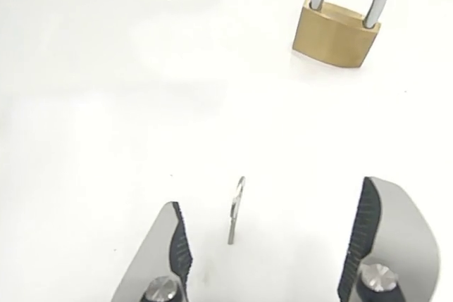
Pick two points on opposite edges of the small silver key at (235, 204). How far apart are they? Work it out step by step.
Actual span ≈ 3.6 cm
Edges: (228, 243), (241, 176)
Span in the image = √((241 - 228)² + (243 - 176)²) = 68 px
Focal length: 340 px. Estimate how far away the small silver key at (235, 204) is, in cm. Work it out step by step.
Depth = focal length · actual span / span in the image = 340 · 3.6 / 68 = 18.0 cm
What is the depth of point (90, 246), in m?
0.16
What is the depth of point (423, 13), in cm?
23.0
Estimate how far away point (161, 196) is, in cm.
17.2
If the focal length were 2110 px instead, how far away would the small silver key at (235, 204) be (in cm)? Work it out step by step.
Depth = focal length · actual span / span in the image = 2110 · 3.6 / 68 = 111.7 cm
